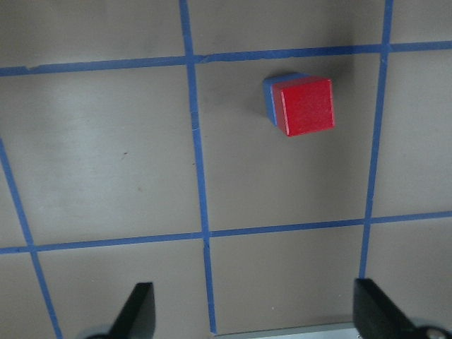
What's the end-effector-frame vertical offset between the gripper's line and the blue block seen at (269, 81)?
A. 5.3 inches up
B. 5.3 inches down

A

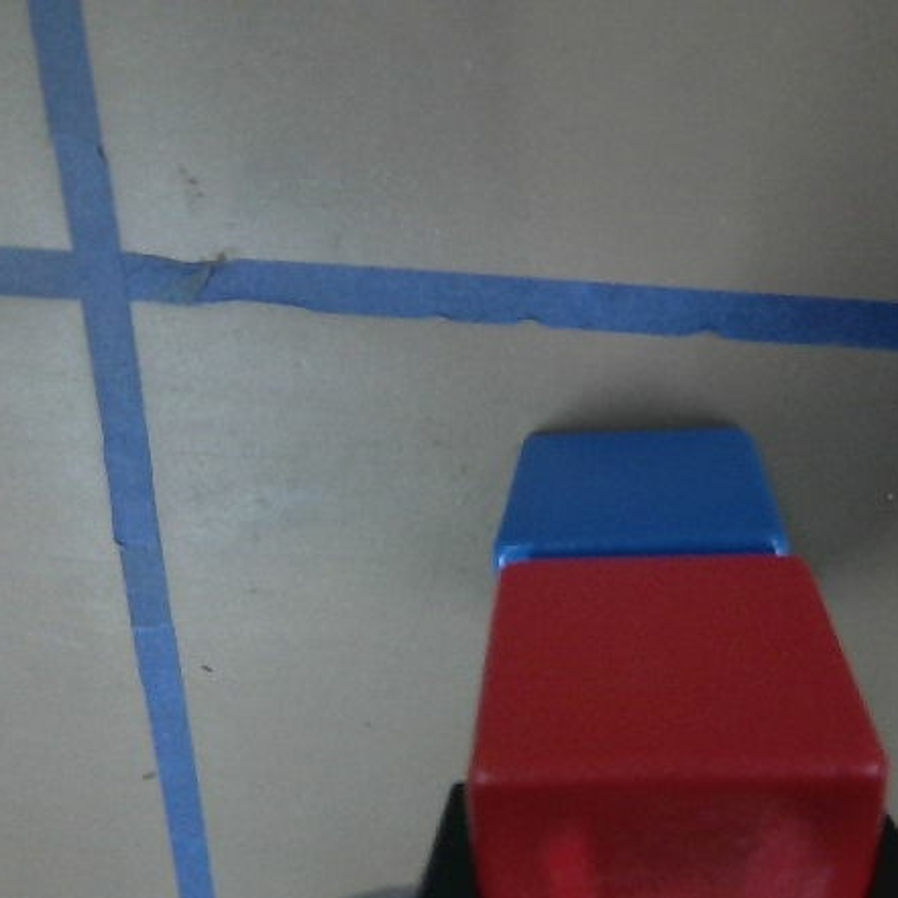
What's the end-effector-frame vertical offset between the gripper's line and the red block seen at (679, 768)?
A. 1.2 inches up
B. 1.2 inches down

A

